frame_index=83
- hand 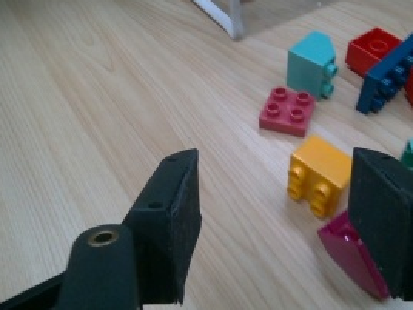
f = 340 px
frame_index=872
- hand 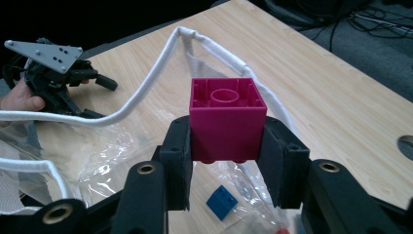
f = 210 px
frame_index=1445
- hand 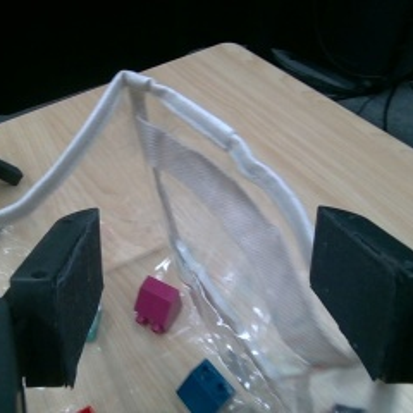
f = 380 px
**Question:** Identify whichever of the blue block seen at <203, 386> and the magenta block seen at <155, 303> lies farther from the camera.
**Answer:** the magenta block

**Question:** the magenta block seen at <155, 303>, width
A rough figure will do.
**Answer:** 4cm

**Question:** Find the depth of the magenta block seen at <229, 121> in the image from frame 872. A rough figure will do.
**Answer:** 9cm

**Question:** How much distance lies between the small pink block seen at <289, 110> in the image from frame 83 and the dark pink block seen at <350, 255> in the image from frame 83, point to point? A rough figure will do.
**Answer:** 10cm

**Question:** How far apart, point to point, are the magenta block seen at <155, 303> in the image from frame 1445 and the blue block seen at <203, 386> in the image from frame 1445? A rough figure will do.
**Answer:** 8cm

